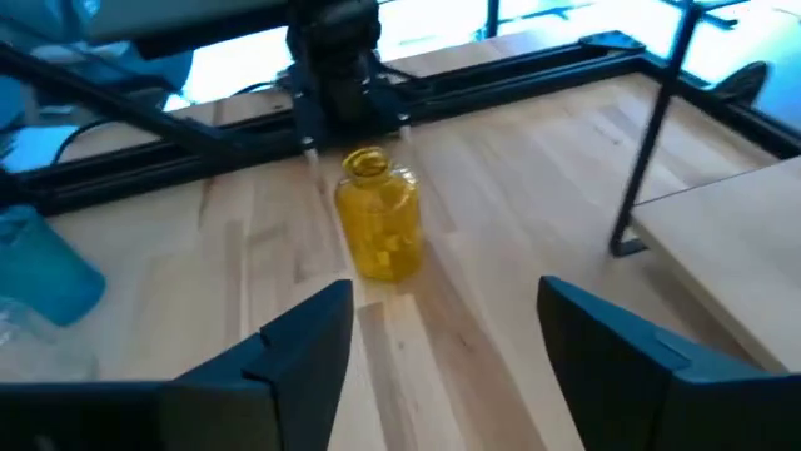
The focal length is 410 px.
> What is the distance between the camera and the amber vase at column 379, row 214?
27.9 cm.
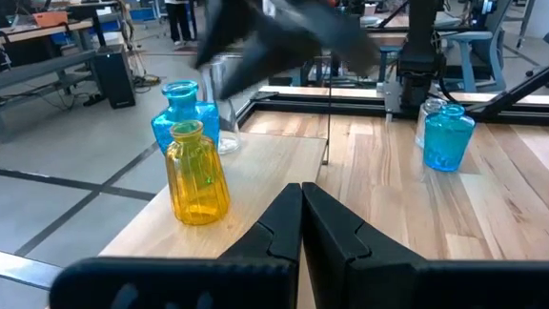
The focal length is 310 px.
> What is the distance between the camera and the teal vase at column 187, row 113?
38.7 cm.
